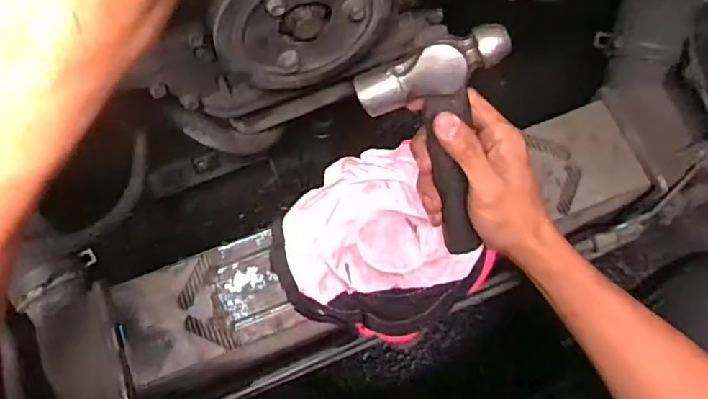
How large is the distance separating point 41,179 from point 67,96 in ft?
0.12

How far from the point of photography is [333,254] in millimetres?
482

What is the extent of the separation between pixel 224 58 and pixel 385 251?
0.675 ft

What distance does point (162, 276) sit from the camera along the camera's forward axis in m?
0.50

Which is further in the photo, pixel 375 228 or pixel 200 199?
pixel 200 199

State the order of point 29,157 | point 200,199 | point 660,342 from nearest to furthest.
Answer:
point 29,157 → point 660,342 → point 200,199

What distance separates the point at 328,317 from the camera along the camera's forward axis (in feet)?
1.52

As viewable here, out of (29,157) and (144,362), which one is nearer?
(29,157)

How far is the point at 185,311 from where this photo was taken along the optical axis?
49.0 cm

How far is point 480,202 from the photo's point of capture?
41.8 cm

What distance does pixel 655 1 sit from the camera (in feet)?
1.76

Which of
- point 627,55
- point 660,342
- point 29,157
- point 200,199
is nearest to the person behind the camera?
point 29,157

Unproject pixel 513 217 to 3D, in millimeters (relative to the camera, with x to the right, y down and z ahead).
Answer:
(117, 13, 425)

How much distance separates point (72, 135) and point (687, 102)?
0.61 meters

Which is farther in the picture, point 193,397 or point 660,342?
point 193,397

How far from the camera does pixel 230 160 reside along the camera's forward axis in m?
0.90

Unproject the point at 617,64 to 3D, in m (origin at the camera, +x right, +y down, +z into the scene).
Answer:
(0.268, -0.137, 0.587)

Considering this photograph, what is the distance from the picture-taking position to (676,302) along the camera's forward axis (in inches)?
24.44

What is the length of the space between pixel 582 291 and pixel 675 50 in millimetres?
280

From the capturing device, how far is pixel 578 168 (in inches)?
20.52

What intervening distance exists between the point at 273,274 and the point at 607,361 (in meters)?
0.28

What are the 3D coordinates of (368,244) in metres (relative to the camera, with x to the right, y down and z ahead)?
(0.012, 0.038, 0.484)

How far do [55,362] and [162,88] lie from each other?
0.26m
